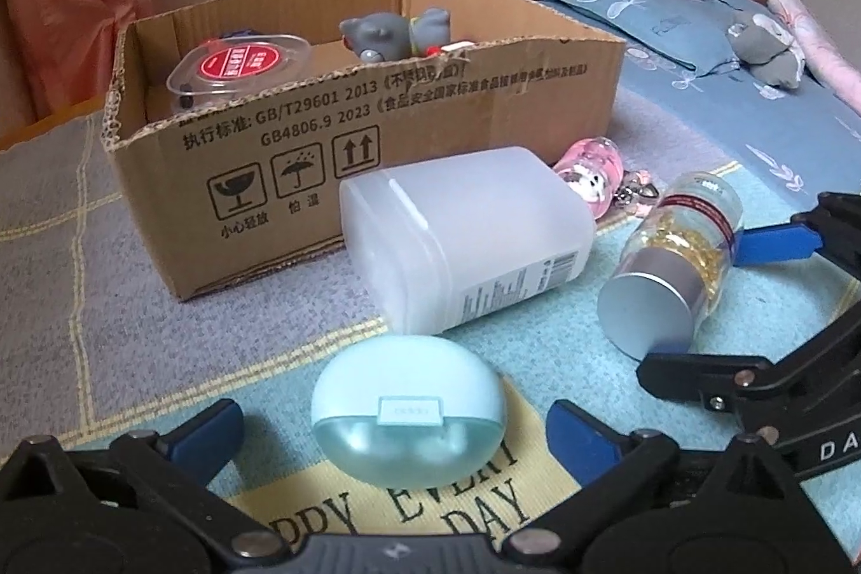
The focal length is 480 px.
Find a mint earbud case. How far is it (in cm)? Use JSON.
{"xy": [408, 419], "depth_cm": 12.9}
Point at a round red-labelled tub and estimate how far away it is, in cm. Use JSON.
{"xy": [240, 63], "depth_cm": 21.4}
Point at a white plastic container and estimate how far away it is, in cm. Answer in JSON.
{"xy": [465, 241], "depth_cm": 15.3}
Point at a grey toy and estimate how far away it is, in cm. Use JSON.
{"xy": [383, 34], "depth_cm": 27.0}
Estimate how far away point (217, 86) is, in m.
0.199
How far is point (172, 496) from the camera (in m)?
0.069
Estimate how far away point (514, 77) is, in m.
0.189
